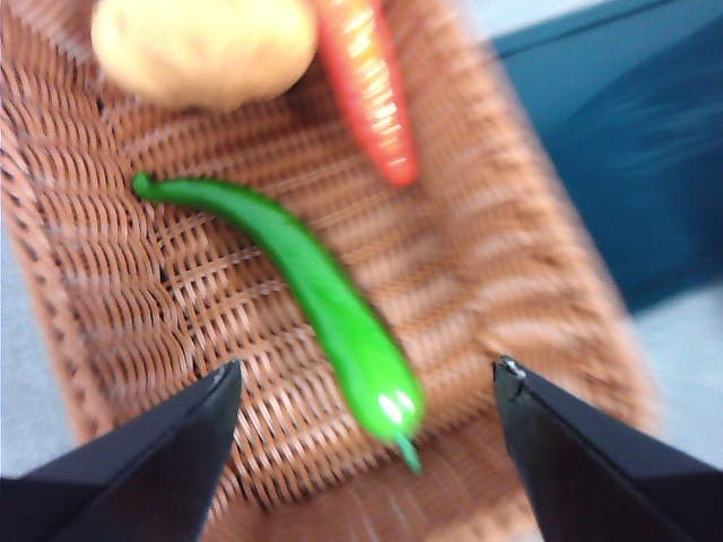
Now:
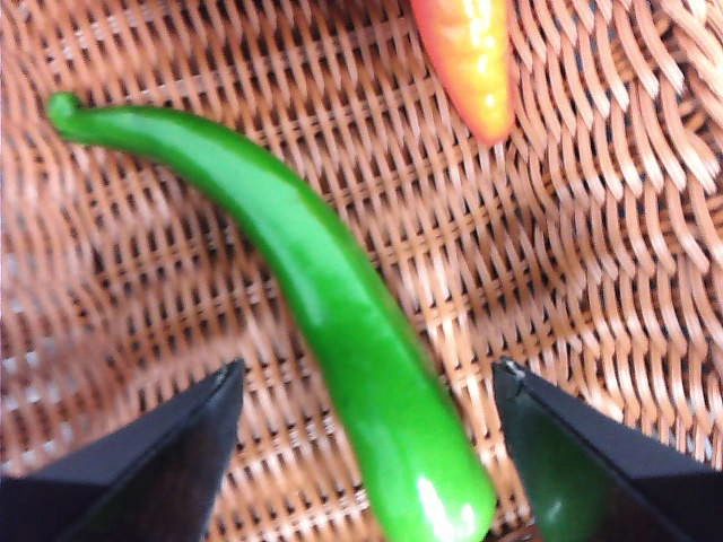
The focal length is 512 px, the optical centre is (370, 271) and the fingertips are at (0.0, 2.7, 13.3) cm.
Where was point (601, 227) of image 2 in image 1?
[474, 231]
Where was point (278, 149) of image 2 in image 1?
[275, 197]
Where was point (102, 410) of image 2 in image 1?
[172, 364]
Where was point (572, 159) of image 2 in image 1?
[449, 193]
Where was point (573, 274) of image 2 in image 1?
[464, 262]
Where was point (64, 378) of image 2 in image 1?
[150, 343]
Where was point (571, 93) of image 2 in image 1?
[441, 155]
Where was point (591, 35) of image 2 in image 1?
[446, 123]
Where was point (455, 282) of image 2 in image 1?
[395, 273]
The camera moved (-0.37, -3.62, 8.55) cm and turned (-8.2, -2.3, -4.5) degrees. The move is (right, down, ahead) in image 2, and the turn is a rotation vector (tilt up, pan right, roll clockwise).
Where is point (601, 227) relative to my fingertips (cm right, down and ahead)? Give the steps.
Match in image 1: (474, 231)
Lens distortion: small
Corrected for the turn = (474, 231) rotated by (8.2, 2.3, 4.5) degrees = (504, 165)
Disparity in x = 504 - 601 = -97 px
Pixels from centre = 504 - 370 = 134 px
Depth = (focal length · move right - pixels from centre · move ahead) / disparity = (512 · (-0.37) - 134 · 8.55) / (-97) = (-189.44 - 1145.7) / (-97) = -1335.14 / (-97) = 13.8 cm
Right of the camera = (x - centre x) · depth / focal length = (601 - 370) · 13.8 / 512 = 6.2 cm
Down from the camera = (y - centre y) · depth / focal length = (227 - 271) · 13.8 / 512 = -1.2 cm
From the fingertips = (right, down, depth) - fingertips = (6.2, -1.2, 13.8) - (0.0, 2.7, 13.3) = (6.2, -3.9, 0.5) cm
Between the fingers? no
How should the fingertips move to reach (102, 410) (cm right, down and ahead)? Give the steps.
Match in image 1: (172, 364)
Lens distortion: small
Corrected for the turn = (172, 364) rotated by (8.2, 2.3, 4.5) degrees = (194, 274)
Disparity in y = 274 - 410 = -136 px
Pixels from centre = 274 - 271 = 3 px
Depth = (focal length · move down - pixels from centre · move ahead) / disparity = (512 · (-3.62) - 3 · 8.55) / (-136) = (-1853.44 - 25.65) / (-136) = -1879.09 / (-136) = 13.8 cm
Right of the camera = (x - centre x) · depth / focal length = (102 - 370) · 13.8 / 512 = -7.2 cm
Down from the camera = (y - centre y) · depth / focal length = (410 - 271) · 13.8 / 512 = 3.7 cm
From the fingertips = (right, down, depth) - fingertips = (-7.2, 3.7, 13.8) - (0.0, 2.7, 13.3) = (-7.2, 1.0, 0.5) cm
Between the fingers? no
